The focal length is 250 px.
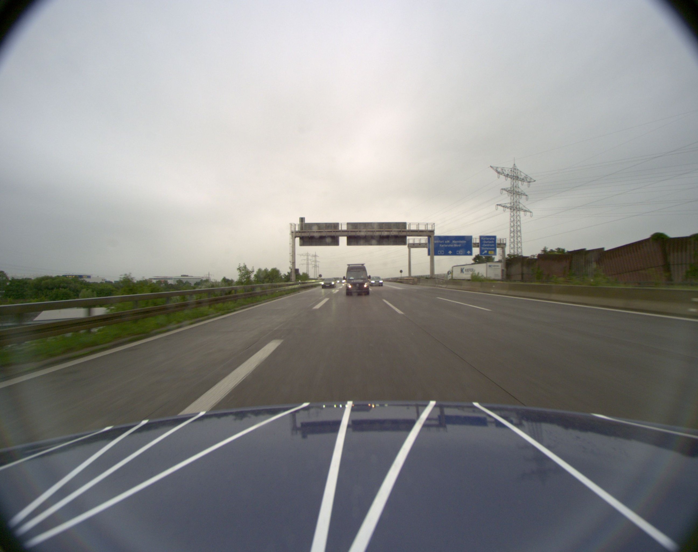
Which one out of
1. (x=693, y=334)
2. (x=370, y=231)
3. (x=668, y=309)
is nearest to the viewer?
(x=693, y=334)

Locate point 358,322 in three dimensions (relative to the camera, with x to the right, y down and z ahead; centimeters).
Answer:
(29, 157, 876)

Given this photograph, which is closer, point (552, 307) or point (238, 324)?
point (238, 324)

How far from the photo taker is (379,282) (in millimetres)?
41096

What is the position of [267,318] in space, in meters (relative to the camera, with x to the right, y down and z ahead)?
(-3.44, 1.65, 10.19)

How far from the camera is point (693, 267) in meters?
22.7

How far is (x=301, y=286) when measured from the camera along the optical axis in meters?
30.8

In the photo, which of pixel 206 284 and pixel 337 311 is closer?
pixel 337 311

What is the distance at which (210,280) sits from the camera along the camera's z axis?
66.6 meters

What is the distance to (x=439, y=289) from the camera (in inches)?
1036

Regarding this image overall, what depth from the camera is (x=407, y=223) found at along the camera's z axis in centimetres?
3571

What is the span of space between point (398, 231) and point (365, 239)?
16.0ft

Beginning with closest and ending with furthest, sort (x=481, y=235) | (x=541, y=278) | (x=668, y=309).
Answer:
(x=668, y=309)
(x=541, y=278)
(x=481, y=235)

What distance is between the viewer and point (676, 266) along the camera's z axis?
2397cm

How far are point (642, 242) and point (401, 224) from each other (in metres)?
26.4

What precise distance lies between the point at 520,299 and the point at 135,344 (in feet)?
56.6

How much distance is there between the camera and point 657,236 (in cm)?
2521

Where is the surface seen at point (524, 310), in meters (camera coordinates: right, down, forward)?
(7.38, 1.33, 10.40)

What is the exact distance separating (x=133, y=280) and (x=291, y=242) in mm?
19584

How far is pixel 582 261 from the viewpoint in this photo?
111ft

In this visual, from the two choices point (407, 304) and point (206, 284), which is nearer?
point (407, 304)

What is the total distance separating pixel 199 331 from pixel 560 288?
1610cm

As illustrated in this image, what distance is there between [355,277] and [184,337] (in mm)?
17706
